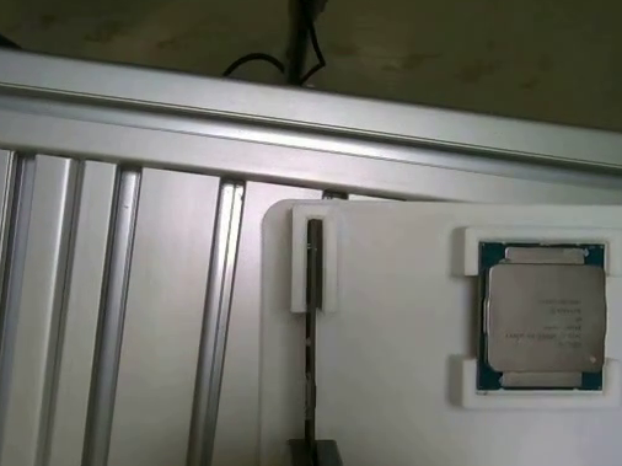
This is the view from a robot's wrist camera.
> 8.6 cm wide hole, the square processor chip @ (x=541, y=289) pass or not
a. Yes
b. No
a
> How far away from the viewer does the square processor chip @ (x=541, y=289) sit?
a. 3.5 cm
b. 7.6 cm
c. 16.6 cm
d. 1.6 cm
c
